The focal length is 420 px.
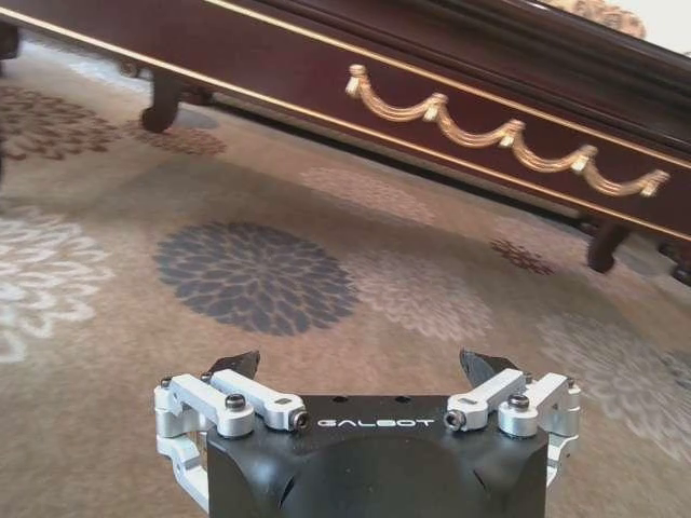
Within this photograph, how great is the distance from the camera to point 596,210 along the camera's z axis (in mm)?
642

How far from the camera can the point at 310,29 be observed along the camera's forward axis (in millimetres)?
540
